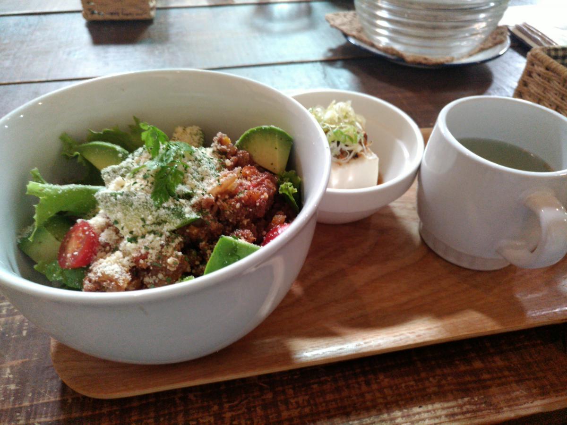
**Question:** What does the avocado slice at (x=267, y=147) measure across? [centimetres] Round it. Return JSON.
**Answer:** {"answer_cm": 3}

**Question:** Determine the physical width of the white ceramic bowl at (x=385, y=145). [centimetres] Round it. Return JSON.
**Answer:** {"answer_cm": 10}

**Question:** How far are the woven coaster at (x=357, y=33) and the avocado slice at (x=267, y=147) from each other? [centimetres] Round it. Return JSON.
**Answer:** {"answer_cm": 35}

